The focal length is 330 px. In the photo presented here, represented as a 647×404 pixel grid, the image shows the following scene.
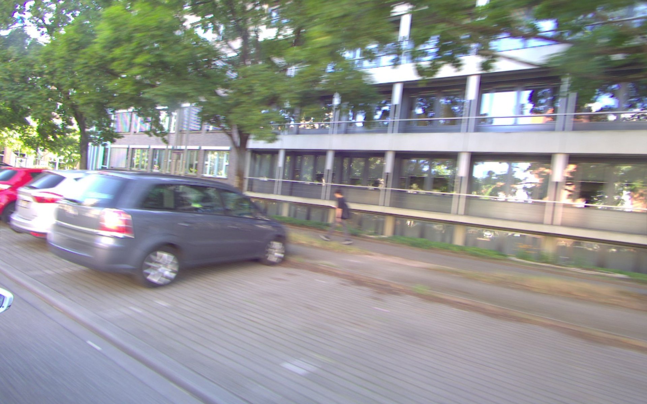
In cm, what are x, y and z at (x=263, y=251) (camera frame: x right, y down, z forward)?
(-125, 80, 678)

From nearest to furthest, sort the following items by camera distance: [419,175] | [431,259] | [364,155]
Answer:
1. [431,259]
2. [419,175]
3. [364,155]

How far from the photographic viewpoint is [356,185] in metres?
22.8

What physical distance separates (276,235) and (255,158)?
1860cm

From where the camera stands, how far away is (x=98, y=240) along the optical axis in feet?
13.8

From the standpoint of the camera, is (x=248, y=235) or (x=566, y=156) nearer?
(x=248, y=235)

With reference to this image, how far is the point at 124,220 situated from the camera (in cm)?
438

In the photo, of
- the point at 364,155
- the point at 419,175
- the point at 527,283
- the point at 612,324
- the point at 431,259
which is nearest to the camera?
the point at 612,324

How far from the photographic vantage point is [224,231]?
5.72m

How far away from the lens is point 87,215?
430 centimetres

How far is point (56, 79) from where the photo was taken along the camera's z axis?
12465 millimetres

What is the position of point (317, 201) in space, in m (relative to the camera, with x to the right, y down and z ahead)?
(-0.45, -0.57, 19.95)

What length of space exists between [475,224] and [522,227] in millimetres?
1849

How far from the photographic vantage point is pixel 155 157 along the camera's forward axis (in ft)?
104

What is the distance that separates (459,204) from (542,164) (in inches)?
154

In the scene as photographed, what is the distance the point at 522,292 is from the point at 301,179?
55.5 ft

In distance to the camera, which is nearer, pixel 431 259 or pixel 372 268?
pixel 372 268

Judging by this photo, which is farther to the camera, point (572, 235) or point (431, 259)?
point (572, 235)

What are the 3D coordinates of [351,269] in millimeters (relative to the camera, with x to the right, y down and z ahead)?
(567, 1218, 7215)

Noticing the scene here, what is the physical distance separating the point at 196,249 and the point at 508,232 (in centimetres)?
1493

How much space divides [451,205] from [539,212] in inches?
150

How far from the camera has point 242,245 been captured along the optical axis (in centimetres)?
613

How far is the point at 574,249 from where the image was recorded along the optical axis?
47.0ft
